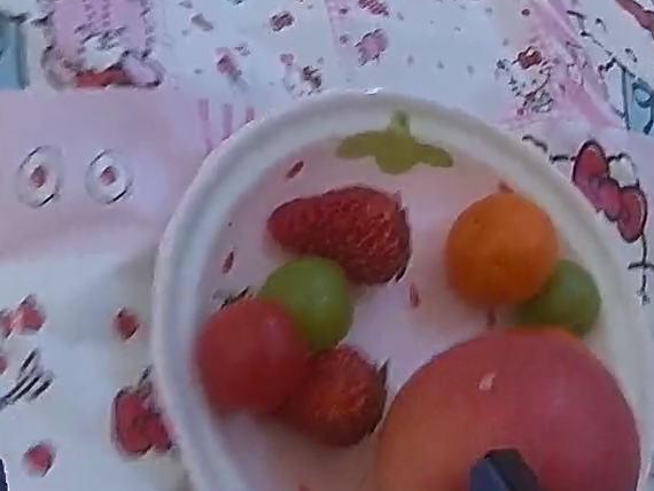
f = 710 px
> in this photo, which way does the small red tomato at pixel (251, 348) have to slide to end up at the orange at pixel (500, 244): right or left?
right
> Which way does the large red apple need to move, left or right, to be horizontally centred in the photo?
left
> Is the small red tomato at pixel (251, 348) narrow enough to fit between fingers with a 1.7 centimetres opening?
nope
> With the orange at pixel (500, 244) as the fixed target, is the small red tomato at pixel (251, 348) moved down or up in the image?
up
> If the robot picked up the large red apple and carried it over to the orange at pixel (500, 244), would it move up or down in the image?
up
